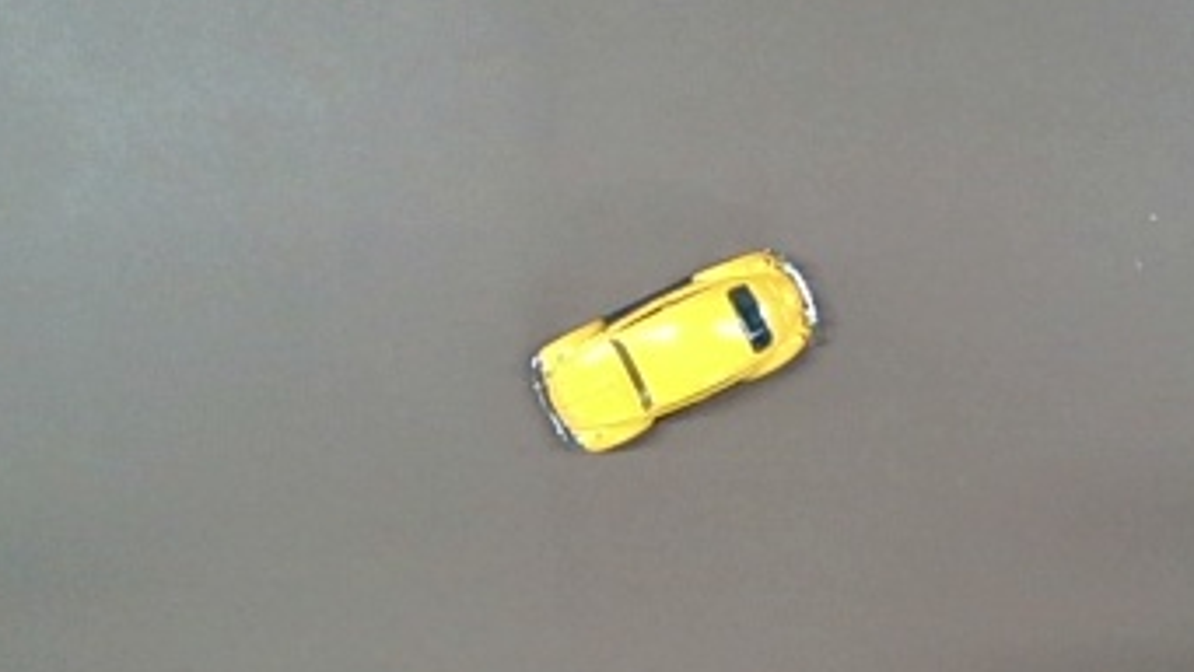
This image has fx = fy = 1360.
<question>Whats the length of the car
Use centimetres. Round it.</question>
<answer>~11 centimetres</answer>
<question>Estimate the car's real width, not how big it looks in the image. Use centimetres. Round it.</question>
<answer>~4 centimetres</answer>
